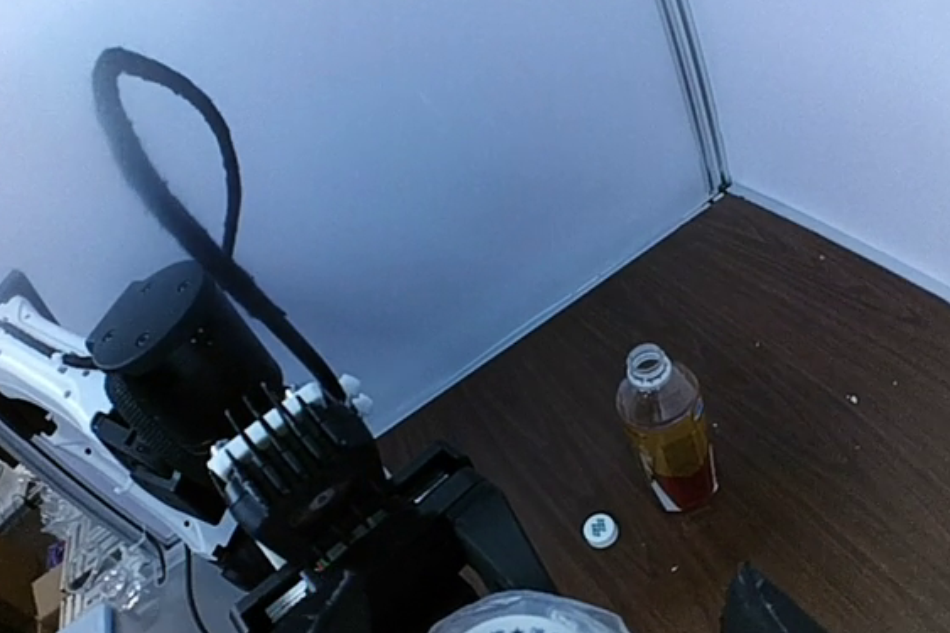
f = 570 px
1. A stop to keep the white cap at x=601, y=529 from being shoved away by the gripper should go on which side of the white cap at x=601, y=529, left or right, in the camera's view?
right
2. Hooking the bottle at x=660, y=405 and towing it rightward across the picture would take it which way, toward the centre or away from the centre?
away from the centre
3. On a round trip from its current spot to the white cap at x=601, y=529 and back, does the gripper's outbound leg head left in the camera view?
no
